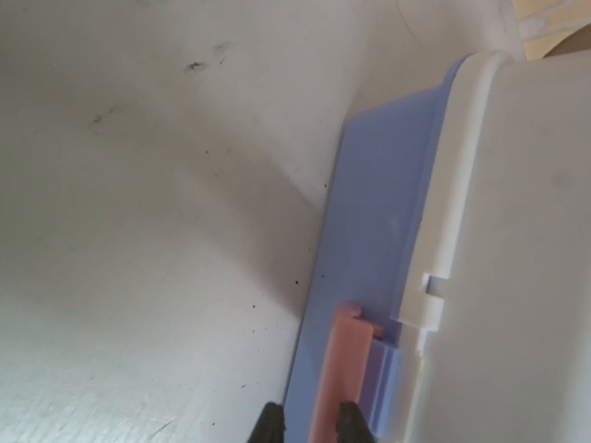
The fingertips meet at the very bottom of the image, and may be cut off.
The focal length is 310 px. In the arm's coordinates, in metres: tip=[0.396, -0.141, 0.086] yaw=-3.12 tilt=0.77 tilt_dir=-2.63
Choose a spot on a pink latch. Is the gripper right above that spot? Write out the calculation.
Pink latch: pixel (342, 352)
Spot straight below the gripper: (211, 344)
Offset right in the image ≈ 0.015 m
Offset up in the image ≈ 0.017 m (measured in the arm's xy plane; from this camera angle, the point appears below the landing spot)
Image right, in the arm's axes = (cos(yaw), sin(yaw)) = (cos(-3.12), sin(-3.12)) = (-1.000, -0.022)
Image up, in the arm's axes = (-sin(yaw), cos(yaw)) = (0.022, -1.000)
Move = offset right × image right + offset up × image up = 0.015 × (-1.000, -0.022) + 0.017 × (0.022, -1.000) = (-0.015, -0.017) m
Target = tip + move = (0.396, -0.141) + (-0.015, -0.017) = (0.381, -0.158) m
Length of the move = √((-0.015)² + (-0.017)²) = 0.023 m
Lined up (within 0.02 m)? 0.023 ≥ 0.02, so no
